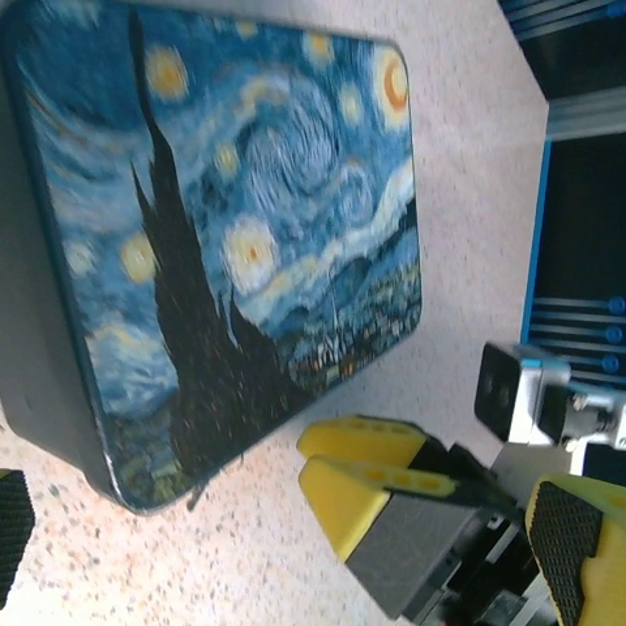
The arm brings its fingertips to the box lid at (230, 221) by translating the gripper 1.4 cm to the left, 2.9 cm up and 7.6 cm forward.
